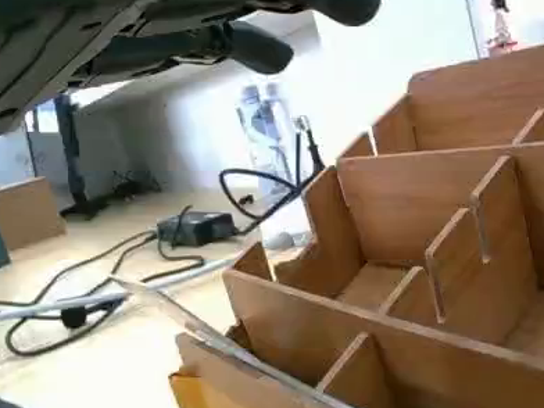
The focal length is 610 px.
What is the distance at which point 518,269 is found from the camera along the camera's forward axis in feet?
0.686

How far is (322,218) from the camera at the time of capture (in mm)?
280

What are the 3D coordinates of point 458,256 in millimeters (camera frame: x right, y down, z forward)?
(62, 17, 192)

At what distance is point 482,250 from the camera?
0.650ft

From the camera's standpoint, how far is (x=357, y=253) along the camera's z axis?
291 mm

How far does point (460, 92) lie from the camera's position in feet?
0.902

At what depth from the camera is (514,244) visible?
20.8 centimetres

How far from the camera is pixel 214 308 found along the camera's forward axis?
19.75 inches

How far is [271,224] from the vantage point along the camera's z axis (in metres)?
0.628

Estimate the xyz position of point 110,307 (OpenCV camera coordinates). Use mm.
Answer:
(-145, 95, 573)

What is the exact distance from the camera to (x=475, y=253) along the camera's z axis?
0.645ft
